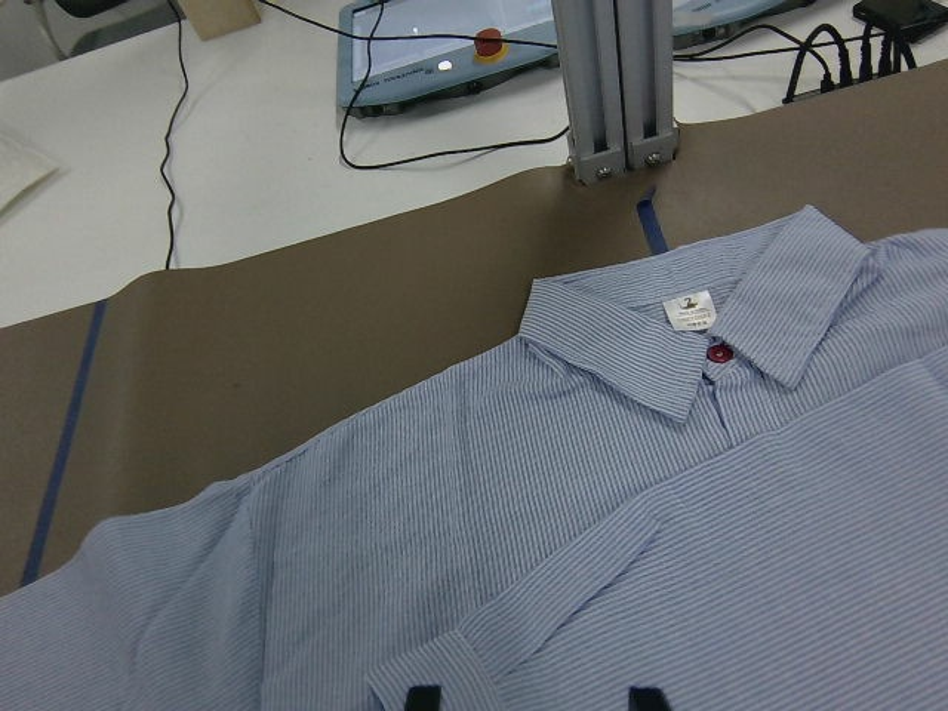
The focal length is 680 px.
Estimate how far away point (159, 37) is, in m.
1.01
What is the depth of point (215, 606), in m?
0.35
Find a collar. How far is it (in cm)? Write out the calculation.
Position in the image: (794, 267)
Opposite edges: (568, 362), (852, 284)
Apparent size = √((852 - 568)² + (362 - 284)²) = 295 px
Physical size ≈ 15.8 cm
Depth = focal length · physical size / apparent size = 680 · 15.8 / 295 = 36.4 cm
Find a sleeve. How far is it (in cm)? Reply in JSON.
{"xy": [145, 622], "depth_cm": 35.3}
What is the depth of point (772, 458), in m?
0.33
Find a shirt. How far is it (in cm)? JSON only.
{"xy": [258, 593], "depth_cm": 34.8}
